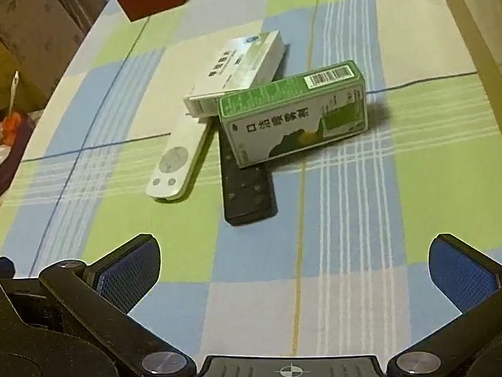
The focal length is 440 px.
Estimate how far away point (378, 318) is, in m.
0.254
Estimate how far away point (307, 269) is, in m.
0.295
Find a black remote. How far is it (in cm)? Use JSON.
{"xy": [247, 188], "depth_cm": 34.8}
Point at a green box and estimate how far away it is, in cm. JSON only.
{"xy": [292, 112], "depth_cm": 33.7}
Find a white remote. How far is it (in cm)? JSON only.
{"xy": [177, 160], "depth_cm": 39.6}
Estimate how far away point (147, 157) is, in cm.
43.8
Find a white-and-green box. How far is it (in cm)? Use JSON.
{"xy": [240, 72], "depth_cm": 41.1}
